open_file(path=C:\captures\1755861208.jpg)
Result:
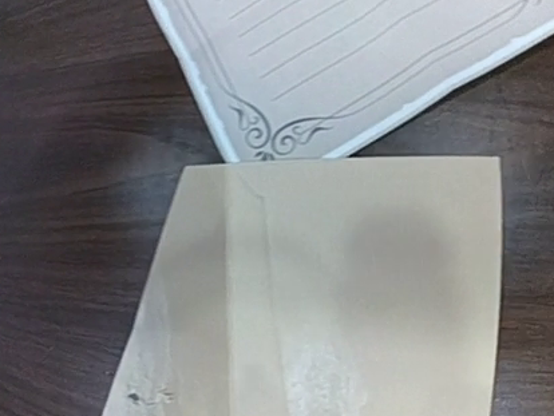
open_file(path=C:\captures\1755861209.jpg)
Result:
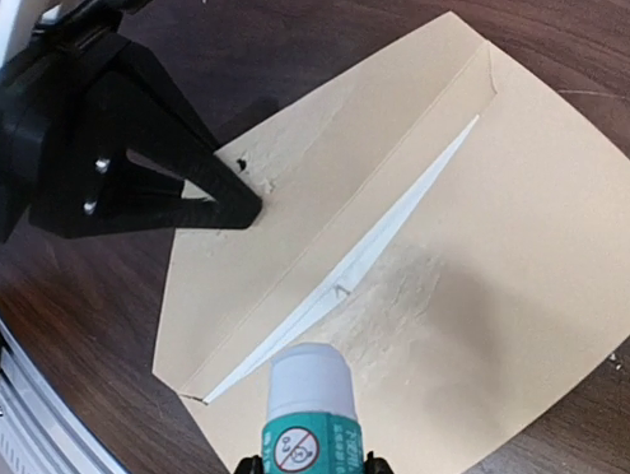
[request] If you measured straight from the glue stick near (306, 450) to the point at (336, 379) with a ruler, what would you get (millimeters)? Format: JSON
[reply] {"result_mm": 20}
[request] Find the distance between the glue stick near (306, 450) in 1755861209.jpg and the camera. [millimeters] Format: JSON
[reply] {"result_mm": 79}
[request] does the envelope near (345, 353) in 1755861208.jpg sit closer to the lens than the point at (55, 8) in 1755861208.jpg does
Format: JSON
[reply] {"result": true}
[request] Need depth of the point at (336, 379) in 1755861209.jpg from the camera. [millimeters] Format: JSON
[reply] {"result_mm": 95}
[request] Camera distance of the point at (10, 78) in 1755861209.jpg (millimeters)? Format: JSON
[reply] {"result_mm": 94}
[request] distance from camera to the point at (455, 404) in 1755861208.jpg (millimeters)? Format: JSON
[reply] {"result_mm": 157}
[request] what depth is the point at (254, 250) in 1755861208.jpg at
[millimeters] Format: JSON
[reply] {"result_mm": 187}
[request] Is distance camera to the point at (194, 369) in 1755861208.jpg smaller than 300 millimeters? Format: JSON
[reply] {"result": true}
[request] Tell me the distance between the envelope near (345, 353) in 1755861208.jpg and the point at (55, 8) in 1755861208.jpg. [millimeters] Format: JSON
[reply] {"result_mm": 251}
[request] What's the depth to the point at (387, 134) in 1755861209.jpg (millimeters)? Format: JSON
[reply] {"result_mm": 167}
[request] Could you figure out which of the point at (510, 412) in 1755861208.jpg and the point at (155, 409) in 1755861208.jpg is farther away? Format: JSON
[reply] {"result": "point at (155, 409) in 1755861208.jpg"}
